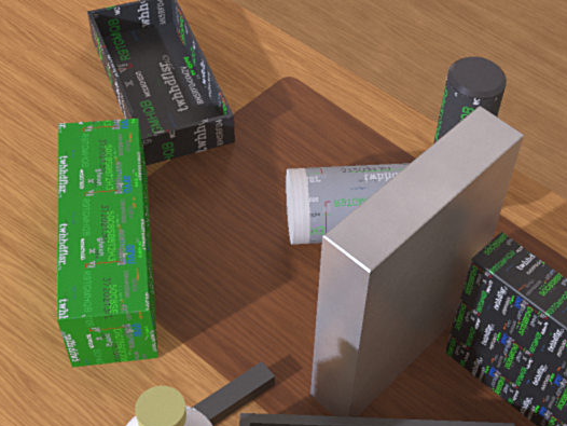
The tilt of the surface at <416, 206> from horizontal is 0 deg.
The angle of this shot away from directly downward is 39 deg.
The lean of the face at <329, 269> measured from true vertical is 0 deg.
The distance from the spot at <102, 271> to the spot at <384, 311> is 241 mm.
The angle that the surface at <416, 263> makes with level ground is 90 deg.
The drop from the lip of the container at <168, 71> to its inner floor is 35 mm.
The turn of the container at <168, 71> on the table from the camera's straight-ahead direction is 22 deg.
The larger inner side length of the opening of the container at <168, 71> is 182 mm.
